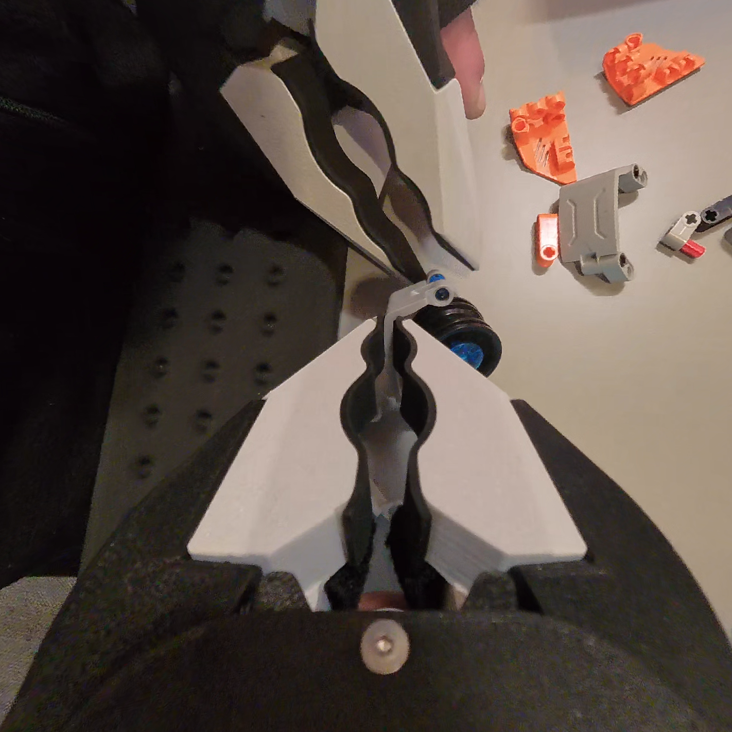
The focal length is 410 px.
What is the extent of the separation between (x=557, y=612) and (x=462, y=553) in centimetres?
1.6

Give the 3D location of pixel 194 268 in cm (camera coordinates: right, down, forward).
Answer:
(-7.6, -4.4, 19.1)

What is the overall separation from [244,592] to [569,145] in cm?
21.1

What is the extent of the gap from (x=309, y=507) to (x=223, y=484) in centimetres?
1.7

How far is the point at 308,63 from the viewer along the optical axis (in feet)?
0.459

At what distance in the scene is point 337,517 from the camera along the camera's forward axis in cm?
7.0

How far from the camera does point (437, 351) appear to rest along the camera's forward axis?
0.111 meters

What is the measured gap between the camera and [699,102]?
18.0cm

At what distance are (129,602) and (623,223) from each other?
213mm

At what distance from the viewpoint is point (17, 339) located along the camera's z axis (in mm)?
158

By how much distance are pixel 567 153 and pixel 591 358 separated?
9.4cm

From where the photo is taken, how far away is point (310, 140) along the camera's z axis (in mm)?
143

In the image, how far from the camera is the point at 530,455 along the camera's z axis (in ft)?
0.259

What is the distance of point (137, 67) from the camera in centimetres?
19.2

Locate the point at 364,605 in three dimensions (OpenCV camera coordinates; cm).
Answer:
(0.0, 9.9, 17.3)

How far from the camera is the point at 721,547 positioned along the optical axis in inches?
6.01

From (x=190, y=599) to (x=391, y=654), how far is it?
0.029m

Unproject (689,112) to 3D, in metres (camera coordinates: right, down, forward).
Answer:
(0.150, -0.117, 0.180)
